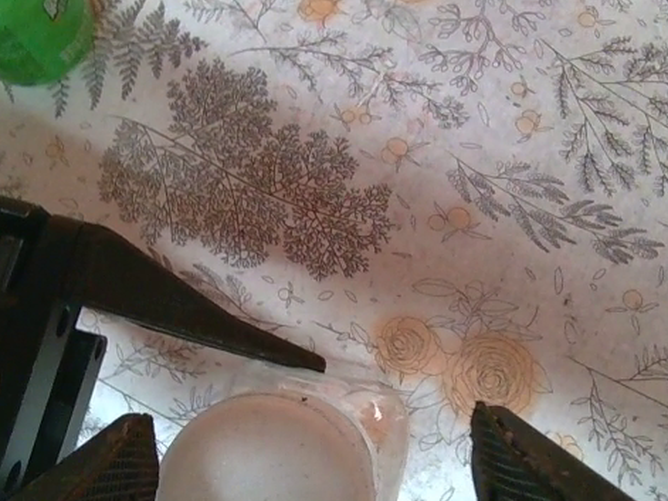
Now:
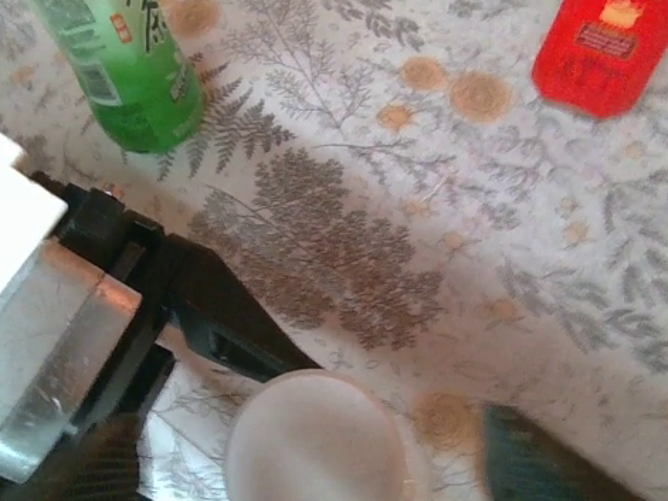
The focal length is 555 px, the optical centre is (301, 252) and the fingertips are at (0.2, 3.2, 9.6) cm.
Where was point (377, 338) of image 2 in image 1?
[328, 266]
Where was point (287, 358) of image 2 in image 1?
[229, 338]
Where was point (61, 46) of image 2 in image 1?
out of view
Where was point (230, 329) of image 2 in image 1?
[147, 319]
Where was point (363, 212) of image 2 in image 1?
[296, 125]
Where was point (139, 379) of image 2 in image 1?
[64, 378]
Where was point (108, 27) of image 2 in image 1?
out of view
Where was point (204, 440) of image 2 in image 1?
[159, 401]
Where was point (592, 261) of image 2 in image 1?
[548, 152]
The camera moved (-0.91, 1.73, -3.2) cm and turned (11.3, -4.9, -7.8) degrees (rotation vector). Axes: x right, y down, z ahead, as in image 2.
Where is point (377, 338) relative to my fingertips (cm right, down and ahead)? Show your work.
In image 1: (328, 266)
Lens distortion: small
Without the rotation = (328, 266) rotated by (-11.3, 4.9, 7.8) degrees = (367, 385)
Parallax in y = 385 − 338 = 47 px
Pixels from centre = 385 − 252 = 133 px
Depth = (focal length × move down − pixels from centre × move ahead) / parallax = (555 × 1.73 − 133 × (-3.2)) / 47 = (960.15 − (-425.6)) / 47 = 1385.75 / 47 = 29.5 cm
Right of the camera = (x − centre x) × depth / focal length = (377 − 301) × 29.5 / 555 = 4.0 cm
Down from the camera = (y − centre y) × depth / focal length = (338 − 252) × 29.5 / 555 = 4.6 cm
From the fingertips = (right, down, depth) − fingertips = (4.0, 4.6, 29.5) − (0.2, 3.2, 9.6) = (3.8, 1.4, 19.9) cm
If I closed now, would that point be between the fingertips? no
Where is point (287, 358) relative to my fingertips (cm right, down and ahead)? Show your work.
In image 1: (229, 338)
Lens distortion: small
Without the rotation = (229, 338) rotated by (-11.3, 4.9, 7.8) degrees = (255, 446)
Parallax in y = 446 − 358 = 88 px
Pixels from centre = 446 − 252 = 194 px
Depth = (focal length × move down − pixels from centre × move ahead) / parallax = (555 × 1.73 − 194 × (-3.2)) / 88 = (960.15 − (-620.8)) / 88 = 1580.95 / 88 = 18.0 cm
Right of the camera = (x − centre x) × depth / focal length = (287 − 301) × 18.0 / 555 = -0.5 cm
Down from the camera = (y − centre y) × depth / focal length = (358 − 252) × 18.0 / 555 = 3.4 cm
From the fingertips = (right, down, depth) − fingertips = (-0.5, 3.4, 18.0) − (0.2, 3.2, 9.6) = (-0.7, 0.2, 8.4) cm
If I closed now, would that point be between the fingertips? no
